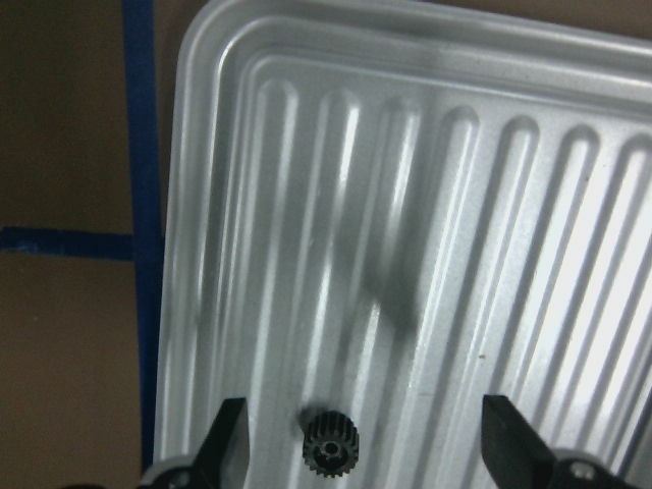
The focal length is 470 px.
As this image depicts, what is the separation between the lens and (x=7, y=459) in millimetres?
198

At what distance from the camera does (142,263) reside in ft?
0.566

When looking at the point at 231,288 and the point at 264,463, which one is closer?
the point at 231,288

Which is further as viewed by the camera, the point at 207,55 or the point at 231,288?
the point at 231,288

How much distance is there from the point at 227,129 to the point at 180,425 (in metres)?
0.116

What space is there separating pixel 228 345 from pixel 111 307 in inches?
1.81

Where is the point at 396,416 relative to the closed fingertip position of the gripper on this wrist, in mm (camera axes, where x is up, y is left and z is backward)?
(-10, -15, -27)

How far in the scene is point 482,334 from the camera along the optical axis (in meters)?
0.177

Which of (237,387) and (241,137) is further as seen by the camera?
(237,387)

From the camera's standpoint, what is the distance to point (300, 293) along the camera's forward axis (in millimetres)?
173

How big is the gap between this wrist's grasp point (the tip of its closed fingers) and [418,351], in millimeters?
34

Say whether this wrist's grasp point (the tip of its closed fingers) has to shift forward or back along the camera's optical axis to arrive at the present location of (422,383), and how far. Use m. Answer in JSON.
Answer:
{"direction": "forward", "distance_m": 0.023}

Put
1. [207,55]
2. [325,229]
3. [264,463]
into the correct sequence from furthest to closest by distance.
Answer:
[264,463]
[325,229]
[207,55]

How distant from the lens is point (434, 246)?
16.8cm

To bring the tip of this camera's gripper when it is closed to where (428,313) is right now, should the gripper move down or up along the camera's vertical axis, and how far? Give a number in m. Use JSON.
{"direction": "up", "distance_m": 0.032}

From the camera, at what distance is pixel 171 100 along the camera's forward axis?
0.157 metres

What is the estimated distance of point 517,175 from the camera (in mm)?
161

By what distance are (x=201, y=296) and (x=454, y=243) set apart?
93 millimetres

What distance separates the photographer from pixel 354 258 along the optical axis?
0.169 metres

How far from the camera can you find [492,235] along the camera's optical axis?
167 millimetres

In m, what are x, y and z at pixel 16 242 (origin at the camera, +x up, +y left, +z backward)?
(0.001, 0.113, -0.171)

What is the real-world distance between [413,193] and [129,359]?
4.90 inches

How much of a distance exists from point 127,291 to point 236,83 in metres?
0.086

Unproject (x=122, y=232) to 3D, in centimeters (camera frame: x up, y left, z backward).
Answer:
(0.4, 7.3, -16.9)

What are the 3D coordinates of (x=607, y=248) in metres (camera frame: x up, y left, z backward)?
(-0.001, -0.099, -0.168)

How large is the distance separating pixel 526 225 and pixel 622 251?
0.037 meters

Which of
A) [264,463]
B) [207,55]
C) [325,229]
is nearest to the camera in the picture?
[207,55]
